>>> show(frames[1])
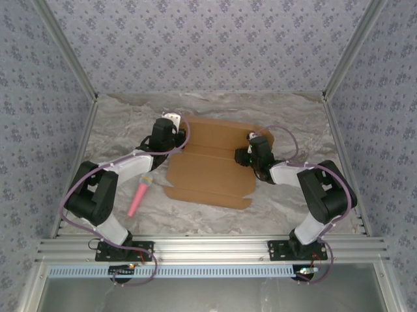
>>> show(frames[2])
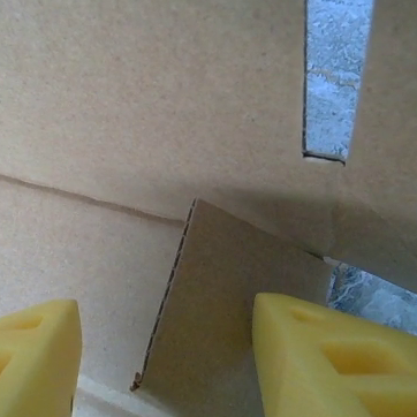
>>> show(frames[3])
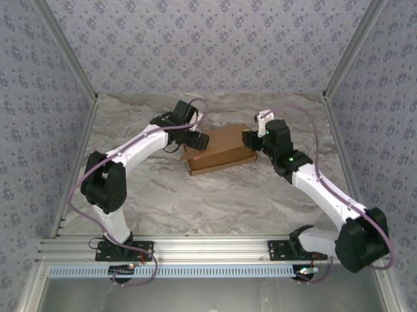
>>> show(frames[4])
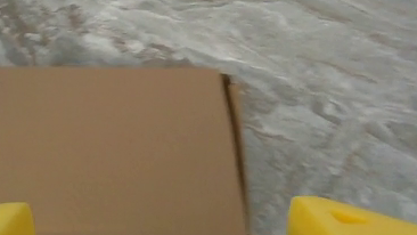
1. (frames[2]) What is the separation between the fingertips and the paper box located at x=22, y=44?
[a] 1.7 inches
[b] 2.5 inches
b
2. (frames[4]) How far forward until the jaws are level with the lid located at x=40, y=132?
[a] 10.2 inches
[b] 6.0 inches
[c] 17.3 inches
b
